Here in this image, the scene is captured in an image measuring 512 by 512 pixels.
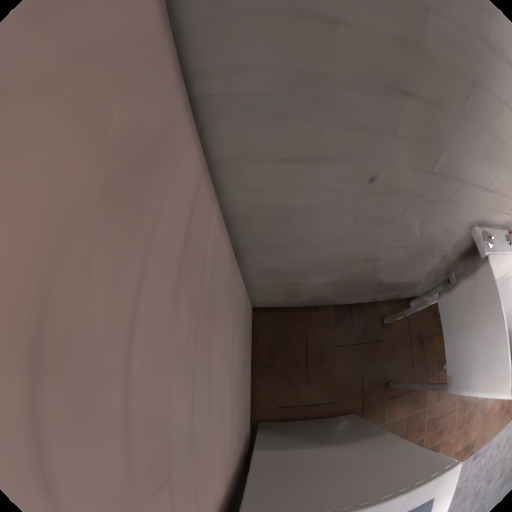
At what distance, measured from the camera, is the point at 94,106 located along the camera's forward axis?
0.08 meters

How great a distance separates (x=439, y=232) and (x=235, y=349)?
0.77 m

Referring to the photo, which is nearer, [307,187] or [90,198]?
[90,198]

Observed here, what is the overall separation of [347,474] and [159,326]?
0.64 metres

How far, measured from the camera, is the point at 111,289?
119mm

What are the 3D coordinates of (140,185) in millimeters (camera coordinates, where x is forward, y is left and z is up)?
(154, 99, 61)

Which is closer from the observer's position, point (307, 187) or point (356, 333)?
point (307, 187)

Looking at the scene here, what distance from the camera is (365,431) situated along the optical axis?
57.9cm

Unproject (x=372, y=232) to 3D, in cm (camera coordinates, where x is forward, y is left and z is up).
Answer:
(52.2, -32.7, 6.6)

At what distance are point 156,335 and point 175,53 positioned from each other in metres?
0.34

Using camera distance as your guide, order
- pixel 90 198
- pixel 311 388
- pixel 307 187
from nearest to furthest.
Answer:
pixel 90 198 → pixel 307 187 → pixel 311 388

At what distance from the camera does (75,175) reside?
3.22 inches

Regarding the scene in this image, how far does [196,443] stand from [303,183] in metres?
0.49

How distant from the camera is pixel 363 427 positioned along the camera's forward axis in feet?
2.06

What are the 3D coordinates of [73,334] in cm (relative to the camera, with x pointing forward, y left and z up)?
(7.9, 10.2, -4.4)

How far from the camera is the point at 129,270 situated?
142 millimetres

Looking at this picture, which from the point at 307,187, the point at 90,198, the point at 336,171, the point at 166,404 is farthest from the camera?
the point at 307,187

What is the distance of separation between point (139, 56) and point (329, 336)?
131.7 centimetres

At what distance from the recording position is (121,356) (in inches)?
4.69

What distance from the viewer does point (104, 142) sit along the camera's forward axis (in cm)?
10.1

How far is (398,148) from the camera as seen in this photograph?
282 millimetres

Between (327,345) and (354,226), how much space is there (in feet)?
2.80

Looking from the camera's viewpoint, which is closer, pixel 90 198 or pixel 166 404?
pixel 90 198
